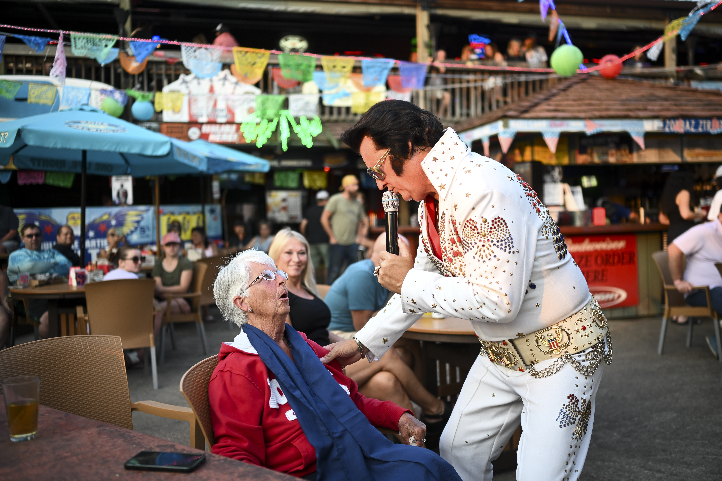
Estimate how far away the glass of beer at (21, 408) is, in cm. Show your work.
Edges: (21, 375), (21, 441)
Physical size ≈ 17.2 cm
Size in the image = 441 - 375 = 66 px
Focal length ≈ 550 px
Depth = focal length · physical size / size in the image = 550 · 17.2 / 66 = 143.3 cm
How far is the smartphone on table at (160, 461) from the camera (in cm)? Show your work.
Edges: (129, 459), (202, 463)
Physical size ≈ 16.5 cm
Size in the image = √((202 - 129)² + (463 - 459)²) = 73 px
Depth = focal length · physical size / size in the image = 550 · 16.5 / 73 = 124.3 cm
